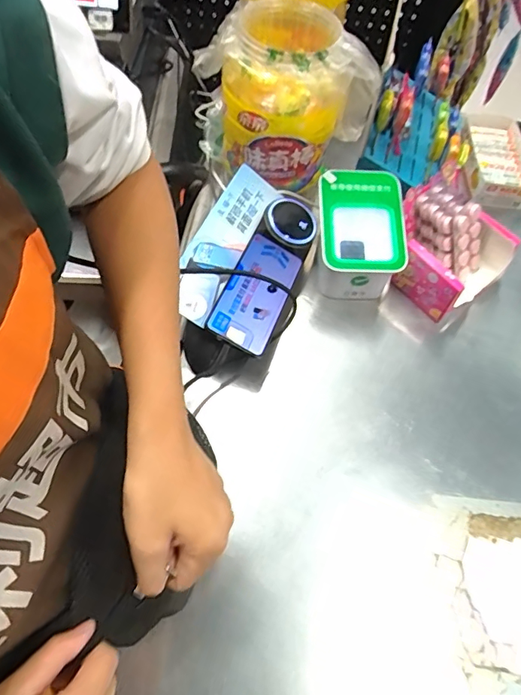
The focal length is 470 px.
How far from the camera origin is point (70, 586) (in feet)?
1.099

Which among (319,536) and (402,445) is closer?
(319,536)

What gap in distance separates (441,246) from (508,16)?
0.550m

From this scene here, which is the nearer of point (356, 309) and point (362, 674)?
point (362, 674)

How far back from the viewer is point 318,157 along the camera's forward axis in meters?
0.608

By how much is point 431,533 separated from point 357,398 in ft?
0.523

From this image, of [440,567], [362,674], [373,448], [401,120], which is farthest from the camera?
[401,120]

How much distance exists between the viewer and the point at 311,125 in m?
0.543

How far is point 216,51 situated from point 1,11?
1.274 feet

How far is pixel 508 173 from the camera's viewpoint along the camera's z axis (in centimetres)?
70.4

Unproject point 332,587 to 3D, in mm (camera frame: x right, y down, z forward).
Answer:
(69, 230, 451)

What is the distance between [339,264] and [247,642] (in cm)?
40.1

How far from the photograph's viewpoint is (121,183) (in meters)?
0.328

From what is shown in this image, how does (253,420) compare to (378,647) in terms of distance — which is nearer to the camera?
(378,647)

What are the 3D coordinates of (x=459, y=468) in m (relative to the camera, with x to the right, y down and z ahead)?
(0.220, 0.133, 0.514)

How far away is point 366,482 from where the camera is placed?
504 mm

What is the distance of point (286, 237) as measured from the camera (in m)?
0.590

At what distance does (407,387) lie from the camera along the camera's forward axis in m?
0.558

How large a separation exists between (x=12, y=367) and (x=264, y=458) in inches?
13.23

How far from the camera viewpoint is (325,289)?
24.28 inches

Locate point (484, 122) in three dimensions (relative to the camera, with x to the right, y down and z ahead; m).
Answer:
(0.376, -0.379, 0.769)

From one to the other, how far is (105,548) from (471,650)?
0.346 meters

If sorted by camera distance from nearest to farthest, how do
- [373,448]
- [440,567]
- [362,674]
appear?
1. [362,674]
2. [440,567]
3. [373,448]
